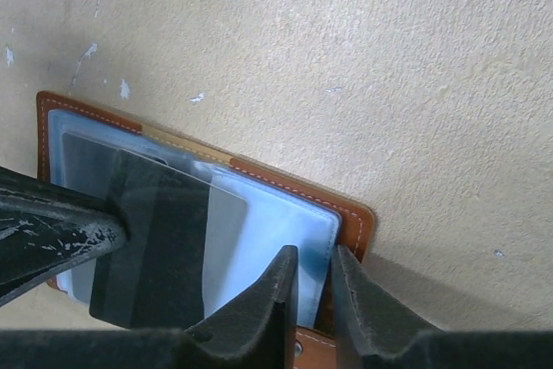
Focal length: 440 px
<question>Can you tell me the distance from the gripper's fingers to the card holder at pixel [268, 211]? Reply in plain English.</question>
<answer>Distance from the fingertips to the card holder at pixel [268, 211]: 0.9in.</answer>
